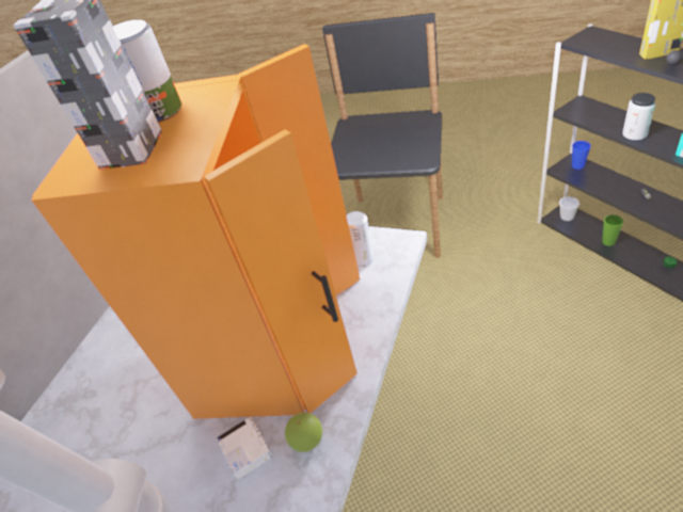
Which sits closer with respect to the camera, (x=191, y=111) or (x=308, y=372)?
(x=191, y=111)

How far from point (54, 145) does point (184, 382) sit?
59.1 cm

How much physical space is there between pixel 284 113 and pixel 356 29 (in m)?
1.270

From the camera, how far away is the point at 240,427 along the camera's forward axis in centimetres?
101.3

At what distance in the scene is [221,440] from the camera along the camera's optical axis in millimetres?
1001

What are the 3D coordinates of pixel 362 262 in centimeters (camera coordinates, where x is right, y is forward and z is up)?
(4.9, 127.5, -1.6)

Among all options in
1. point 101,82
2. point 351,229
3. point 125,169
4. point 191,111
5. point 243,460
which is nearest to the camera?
point 101,82

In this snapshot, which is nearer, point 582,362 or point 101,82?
point 101,82

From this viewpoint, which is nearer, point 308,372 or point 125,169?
point 125,169

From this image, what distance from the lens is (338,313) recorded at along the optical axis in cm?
93.9

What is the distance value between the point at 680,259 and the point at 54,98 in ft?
6.932

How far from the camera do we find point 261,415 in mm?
1047

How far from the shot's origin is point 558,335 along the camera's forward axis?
1894 mm

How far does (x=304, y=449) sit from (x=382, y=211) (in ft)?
5.544

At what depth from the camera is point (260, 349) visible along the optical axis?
0.888m

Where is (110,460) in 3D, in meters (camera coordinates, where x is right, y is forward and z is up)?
(-0.377, 0.879, -0.333)

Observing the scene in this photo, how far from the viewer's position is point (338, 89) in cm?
218.5

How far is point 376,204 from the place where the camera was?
2574mm

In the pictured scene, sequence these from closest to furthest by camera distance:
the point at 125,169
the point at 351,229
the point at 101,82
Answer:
1. the point at 101,82
2. the point at 125,169
3. the point at 351,229

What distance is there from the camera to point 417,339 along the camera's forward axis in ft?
6.511

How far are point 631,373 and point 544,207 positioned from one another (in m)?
0.855

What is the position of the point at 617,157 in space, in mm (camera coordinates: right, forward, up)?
(1284, 2510, 460)

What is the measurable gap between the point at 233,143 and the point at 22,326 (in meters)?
0.625
